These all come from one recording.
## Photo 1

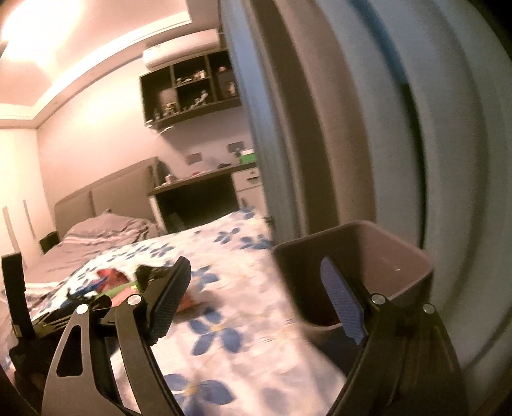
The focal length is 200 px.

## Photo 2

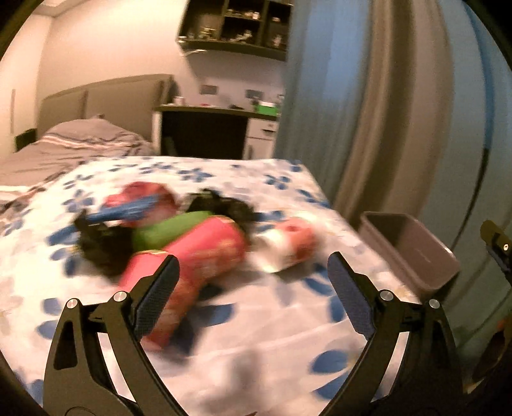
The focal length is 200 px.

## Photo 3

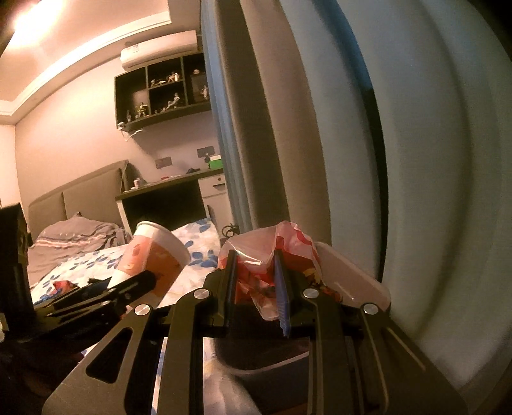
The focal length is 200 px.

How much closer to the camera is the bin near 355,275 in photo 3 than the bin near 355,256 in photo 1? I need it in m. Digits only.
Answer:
0.138
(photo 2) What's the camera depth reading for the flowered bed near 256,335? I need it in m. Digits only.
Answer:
0.167
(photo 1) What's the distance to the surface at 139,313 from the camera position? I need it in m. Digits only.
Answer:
0.069
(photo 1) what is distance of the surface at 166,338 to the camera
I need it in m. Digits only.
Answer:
0.247
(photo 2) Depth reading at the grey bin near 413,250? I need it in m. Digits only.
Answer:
0.388
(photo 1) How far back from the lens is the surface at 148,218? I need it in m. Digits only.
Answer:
1.725
